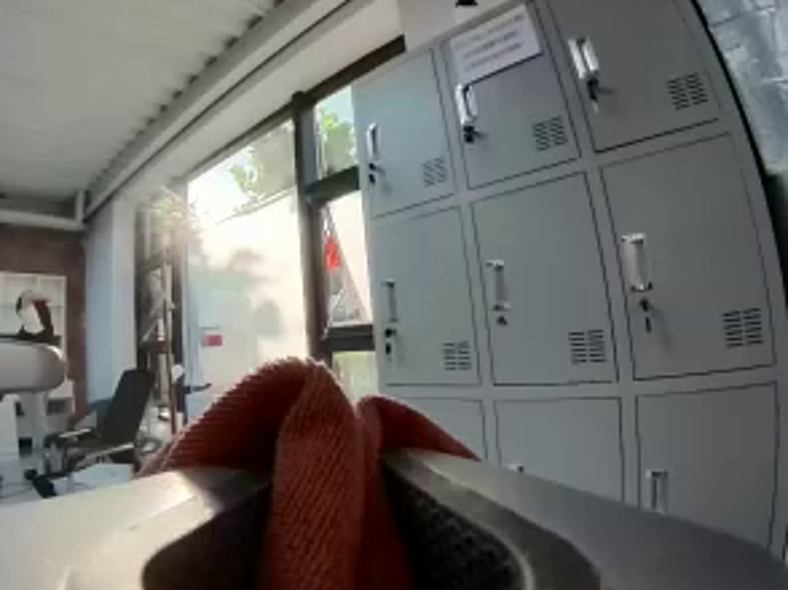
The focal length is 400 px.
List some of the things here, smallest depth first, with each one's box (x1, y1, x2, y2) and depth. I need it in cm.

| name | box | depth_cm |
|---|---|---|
| grey metal locker | [603, 137, 775, 378] | 63.2 |
| grey metal locker | [496, 397, 625, 501] | 71.3 |
| grey metal locker | [472, 174, 616, 384] | 79.1 |
| grey metal locker | [445, 48, 579, 188] | 87.5 |
| grey metal locker | [402, 397, 488, 459] | 88.5 |
| white paper notice | [450, 5, 541, 86] | 88.8 |
| grey metal locker | [370, 209, 480, 386] | 99.2 |
| grey metal locker | [354, 51, 456, 217] | 109.0 |

